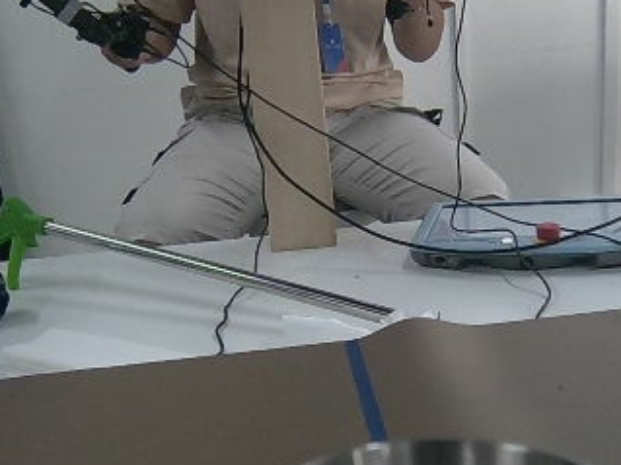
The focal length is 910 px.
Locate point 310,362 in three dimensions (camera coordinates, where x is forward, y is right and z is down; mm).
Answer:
(629, 0, 91)

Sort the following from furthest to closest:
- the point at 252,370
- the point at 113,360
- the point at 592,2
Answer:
1. the point at 592,2
2. the point at 113,360
3. the point at 252,370

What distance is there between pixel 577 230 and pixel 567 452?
658 millimetres

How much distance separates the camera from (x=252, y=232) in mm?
1466

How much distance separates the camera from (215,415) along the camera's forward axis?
566mm

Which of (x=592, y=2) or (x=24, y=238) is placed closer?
(x=24, y=238)

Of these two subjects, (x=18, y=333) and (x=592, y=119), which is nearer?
(x=18, y=333)

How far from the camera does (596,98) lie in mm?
2617

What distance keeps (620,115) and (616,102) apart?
4.2cm

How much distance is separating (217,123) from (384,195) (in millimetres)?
317

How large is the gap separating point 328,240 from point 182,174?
1.121 ft

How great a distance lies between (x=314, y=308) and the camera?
1.017 m

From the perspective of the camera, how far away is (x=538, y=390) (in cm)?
55.3

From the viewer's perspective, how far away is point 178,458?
51.5cm

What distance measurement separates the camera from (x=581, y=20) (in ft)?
8.383

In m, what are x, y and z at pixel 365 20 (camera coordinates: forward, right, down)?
(1.679, 0.100, -0.381)

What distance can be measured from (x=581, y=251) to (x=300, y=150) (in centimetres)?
39.7

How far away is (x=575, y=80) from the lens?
102.31 inches

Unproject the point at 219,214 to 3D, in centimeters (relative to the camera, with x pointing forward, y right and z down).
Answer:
(144.2, -14.3, -2.6)

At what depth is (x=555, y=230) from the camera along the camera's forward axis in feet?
3.557

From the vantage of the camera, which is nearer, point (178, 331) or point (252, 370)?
point (252, 370)

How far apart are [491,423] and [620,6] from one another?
229.7cm

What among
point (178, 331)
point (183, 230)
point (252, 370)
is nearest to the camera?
point (252, 370)
